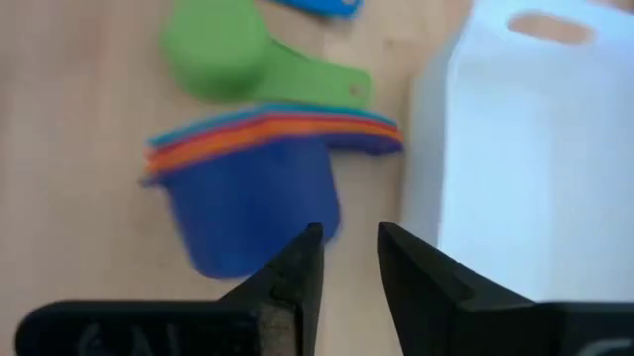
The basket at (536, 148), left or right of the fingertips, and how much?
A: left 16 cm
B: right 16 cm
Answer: B
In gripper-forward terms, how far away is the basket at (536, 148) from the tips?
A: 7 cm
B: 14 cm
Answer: B
